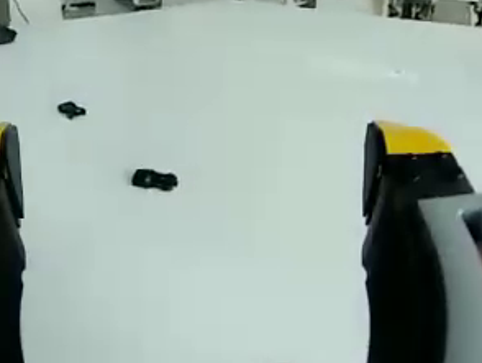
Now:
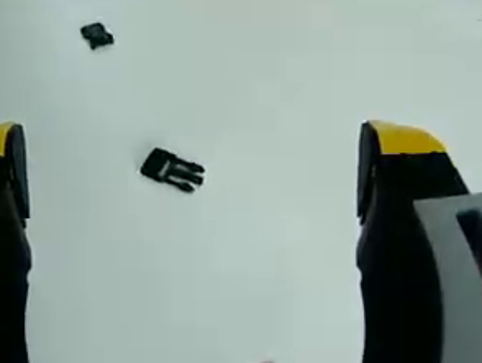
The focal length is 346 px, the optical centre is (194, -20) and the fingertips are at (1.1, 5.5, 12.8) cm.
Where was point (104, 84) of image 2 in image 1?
[88, 138]
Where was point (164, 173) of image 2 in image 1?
[149, 181]
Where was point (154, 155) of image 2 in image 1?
[138, 173]
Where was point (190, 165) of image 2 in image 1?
[168, 176]
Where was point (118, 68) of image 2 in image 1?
[93, 130]
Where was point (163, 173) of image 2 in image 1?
[148, 181]
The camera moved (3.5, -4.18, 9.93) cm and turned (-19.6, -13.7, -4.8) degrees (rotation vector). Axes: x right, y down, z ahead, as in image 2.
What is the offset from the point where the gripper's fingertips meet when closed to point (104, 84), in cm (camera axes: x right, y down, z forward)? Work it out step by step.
Match in image 1: (88, 138)
Lens distortion: too large to triangulate
Estimated depth ≈ 23.9 cm
Right of the camera ≈ -6.6 cm
Down from the camera ≈ 7.6 cm
From the fingertips = (right, down, depth) - fingertips = (-6.6, 7.6, 23.9) - (1.1, 5.5, 12.8) = (-7.7, 2.1, 11.1) cm
Between the fingers? no
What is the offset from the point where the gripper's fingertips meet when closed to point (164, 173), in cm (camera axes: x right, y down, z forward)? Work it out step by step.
Match in image 1: (149, 181)
Lens distortion: large, but it has little effect on this depth
Without the rotation = (149, 181) rotated by (19.6, 13.7, 4.8) degrees = (223, 43)
Shift in y = 43 - 173 = -130 px
Pixels from centre = 43 - (-20) = 63 px
Depth = (focal length * move down - pixels from centre * move ahead) / shift = (346 * (-4.18) - 63 * 9.93) / (-130) = (-1446.28 - 625.59) / (-130) = -2071.87 / (-130) = 15.9 cm
Right of the camera ≈ -1.5 cm
Down from the camera ≈ 9.9 cm
From the fingertips = (right, down, depth) - fingertips = (-1.5, 9.9, 15.9) - (1.1, 5.5, 12.8) = (-2.6, 4.4, 3.1) cm
Between the fingers? no
